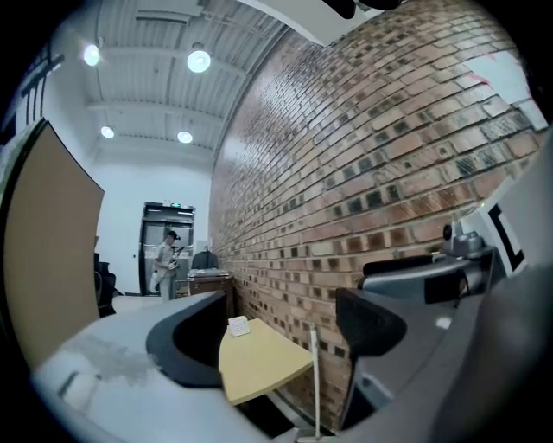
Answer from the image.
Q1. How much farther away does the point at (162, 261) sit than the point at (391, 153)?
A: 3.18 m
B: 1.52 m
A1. B: 1.52 m

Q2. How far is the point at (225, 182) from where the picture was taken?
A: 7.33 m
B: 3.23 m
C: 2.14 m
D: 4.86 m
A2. C: 2.14 m

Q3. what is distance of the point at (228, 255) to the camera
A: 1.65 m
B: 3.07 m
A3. A: 1.65 m

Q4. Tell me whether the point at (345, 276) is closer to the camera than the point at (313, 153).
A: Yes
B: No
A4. A: Yes

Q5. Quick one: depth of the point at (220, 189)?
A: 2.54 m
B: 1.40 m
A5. A: 2.54 m

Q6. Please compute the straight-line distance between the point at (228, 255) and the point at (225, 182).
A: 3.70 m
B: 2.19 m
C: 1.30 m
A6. C: 1.30 m

